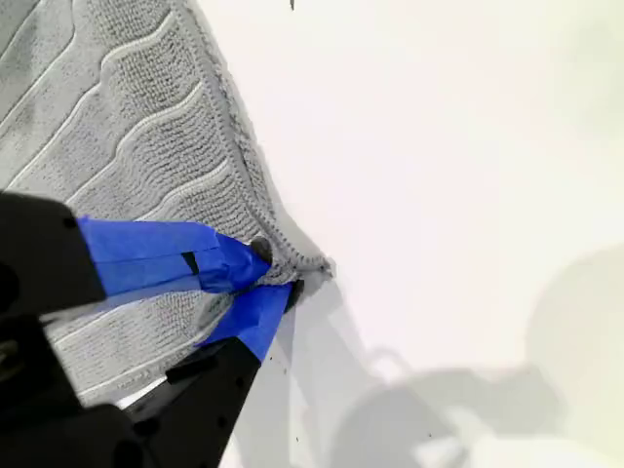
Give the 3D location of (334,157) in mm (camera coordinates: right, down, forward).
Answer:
(5, -19, 112)

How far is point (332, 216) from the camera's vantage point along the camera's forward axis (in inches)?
4.52

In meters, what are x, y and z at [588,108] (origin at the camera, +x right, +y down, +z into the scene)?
(0.053, -0.024, 0.087)

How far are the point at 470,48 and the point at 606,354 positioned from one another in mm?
70

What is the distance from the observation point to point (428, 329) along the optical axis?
0.108 meters

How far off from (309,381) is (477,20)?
10.0 cm

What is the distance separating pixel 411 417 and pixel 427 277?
0.125ft

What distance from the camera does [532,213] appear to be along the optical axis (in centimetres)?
9.4

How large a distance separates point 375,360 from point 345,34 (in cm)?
8.2

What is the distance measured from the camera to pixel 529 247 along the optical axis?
95mm

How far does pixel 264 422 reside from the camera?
0.447 ft

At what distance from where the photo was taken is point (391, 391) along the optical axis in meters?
0.116

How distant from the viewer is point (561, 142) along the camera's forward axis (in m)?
0.089

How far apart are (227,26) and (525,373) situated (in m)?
0.114

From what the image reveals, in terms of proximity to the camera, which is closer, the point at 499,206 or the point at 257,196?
the point at 499,206

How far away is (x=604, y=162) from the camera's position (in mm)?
87

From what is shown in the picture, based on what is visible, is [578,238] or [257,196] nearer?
[578,238]

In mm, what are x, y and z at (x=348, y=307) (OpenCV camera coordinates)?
(9, 20, 117)

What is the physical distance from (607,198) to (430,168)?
1.39 inches

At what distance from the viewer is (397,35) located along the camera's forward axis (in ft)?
0.326
